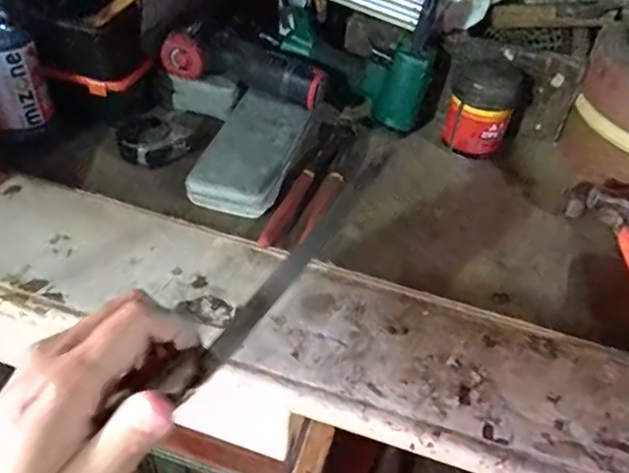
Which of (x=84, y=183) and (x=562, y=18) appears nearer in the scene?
(x=84, y=183)

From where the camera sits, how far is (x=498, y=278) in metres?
0.511

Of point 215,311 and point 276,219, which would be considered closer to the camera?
point 215,311

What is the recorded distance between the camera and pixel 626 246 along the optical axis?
1.710ft

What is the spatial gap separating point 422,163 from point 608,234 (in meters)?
0.205

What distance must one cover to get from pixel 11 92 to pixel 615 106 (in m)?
0.614

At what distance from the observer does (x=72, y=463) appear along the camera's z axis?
0.219 meters

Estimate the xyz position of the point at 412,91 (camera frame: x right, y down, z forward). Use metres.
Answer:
(0.112, -0.166, 0.616)

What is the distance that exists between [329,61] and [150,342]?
49.7 centimetres

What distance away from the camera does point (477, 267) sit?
521mm

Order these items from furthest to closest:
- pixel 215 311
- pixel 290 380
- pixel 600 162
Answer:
1. pixel 600 162
2. pixel 215 311
3. pixel 290 380

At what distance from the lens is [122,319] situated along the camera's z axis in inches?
9.54

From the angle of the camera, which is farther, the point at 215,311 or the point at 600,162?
the point at 600,162

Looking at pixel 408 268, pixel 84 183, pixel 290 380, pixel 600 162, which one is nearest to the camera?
pixel 290 380

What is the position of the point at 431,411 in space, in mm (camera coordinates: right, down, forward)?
(90, 134, 414)

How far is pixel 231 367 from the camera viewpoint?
1.420 feet

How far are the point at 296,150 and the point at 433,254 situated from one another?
0.622 ft

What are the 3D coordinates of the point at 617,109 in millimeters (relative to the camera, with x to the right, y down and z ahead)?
(309, -130, 550)

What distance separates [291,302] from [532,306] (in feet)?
0.718

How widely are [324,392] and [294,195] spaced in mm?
215

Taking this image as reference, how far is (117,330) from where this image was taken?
0.239m

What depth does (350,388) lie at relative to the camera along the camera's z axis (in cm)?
42.4

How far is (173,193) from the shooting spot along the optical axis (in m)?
0.572
